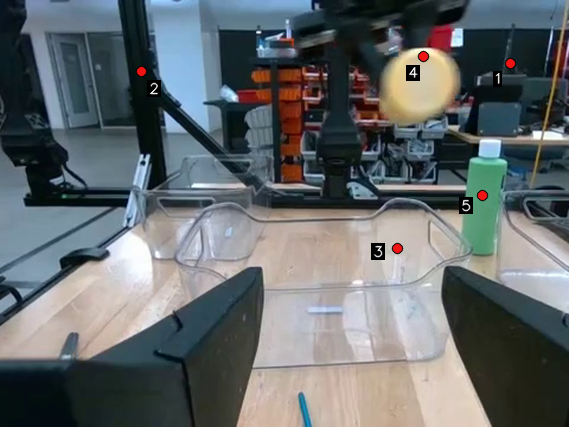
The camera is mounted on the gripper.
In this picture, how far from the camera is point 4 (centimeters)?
31.6 cm
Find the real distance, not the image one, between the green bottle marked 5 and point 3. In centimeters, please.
14.3 cm
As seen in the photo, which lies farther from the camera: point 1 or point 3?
Point 1
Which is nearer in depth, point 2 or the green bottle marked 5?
The green bottle marked 5
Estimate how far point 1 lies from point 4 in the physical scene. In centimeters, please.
504.8 cm
